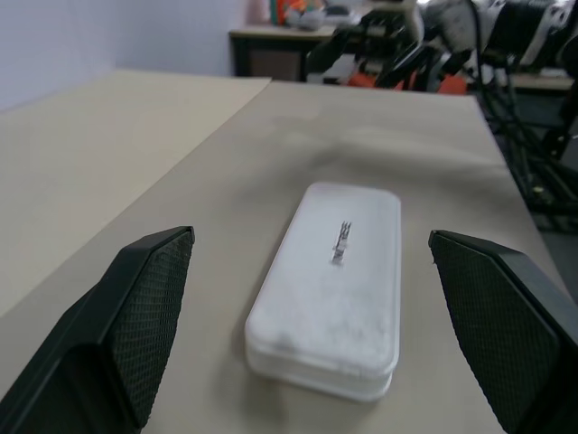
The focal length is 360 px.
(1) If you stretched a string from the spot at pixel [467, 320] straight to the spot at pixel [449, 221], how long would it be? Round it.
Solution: about 27 centimetres
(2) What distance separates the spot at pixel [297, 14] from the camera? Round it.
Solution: about 121 centimetres
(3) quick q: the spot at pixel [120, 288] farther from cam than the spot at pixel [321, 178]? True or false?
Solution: false
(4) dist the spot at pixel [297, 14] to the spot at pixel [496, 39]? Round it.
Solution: about 103 centimetres
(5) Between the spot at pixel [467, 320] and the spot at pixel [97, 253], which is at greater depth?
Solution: the spot at pixel [97, 253]
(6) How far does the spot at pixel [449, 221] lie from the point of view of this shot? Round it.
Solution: about 33 centimetres
